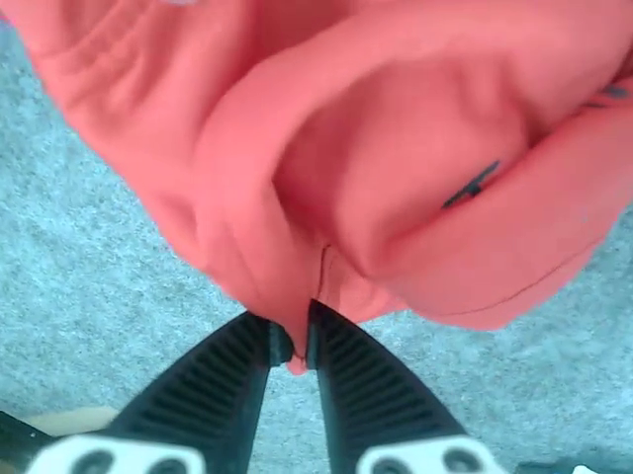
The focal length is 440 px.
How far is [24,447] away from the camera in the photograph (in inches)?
10.28

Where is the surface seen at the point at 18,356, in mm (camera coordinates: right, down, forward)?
(-158, 61, 229)

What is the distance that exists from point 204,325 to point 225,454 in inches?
5.31

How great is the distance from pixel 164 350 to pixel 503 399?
16.7 cm

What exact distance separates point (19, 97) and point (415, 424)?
17.0cm

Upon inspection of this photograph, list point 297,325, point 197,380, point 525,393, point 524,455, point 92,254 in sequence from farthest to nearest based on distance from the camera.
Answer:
point 524,455 → point 525,393 → point 92,254 → point 297,325 → point 197,380

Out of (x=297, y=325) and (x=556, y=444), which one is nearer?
(x=297, y=325)

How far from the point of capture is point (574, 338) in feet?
0.638

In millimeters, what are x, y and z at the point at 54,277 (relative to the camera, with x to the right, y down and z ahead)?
(-121, 18, 200)

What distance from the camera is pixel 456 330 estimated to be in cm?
19.9

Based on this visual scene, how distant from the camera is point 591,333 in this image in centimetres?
19.2

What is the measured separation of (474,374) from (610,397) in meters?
0.066

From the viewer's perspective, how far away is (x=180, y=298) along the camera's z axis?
0.201 meters

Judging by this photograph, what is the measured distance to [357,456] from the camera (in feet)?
0.259

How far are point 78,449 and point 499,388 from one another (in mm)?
194

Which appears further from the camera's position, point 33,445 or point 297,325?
point 33,445

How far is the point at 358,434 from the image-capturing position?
8.4cm

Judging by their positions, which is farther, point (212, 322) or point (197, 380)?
point (212, 322)

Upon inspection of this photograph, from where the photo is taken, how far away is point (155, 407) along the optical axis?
8.5 centimetres

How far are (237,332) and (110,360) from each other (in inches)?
5.68

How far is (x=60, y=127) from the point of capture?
0.164 metres

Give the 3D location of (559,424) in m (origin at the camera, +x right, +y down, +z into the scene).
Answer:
(0.117, 0.094, 0.225)

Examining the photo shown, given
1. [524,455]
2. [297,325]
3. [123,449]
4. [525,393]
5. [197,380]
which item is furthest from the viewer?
[524,455]
